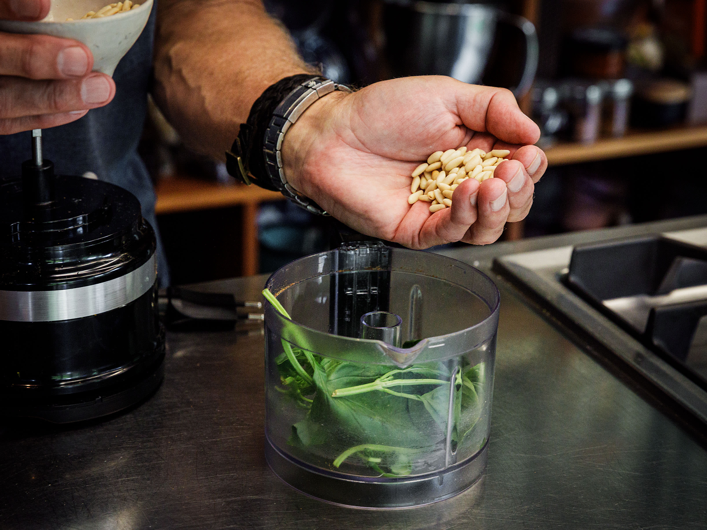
For the transparent food processor bowl seen at (379, 375), the width is 12 cm.
The camera sees the transparent food processor bowl seen at (379, 375) at a depth of 59 cm.
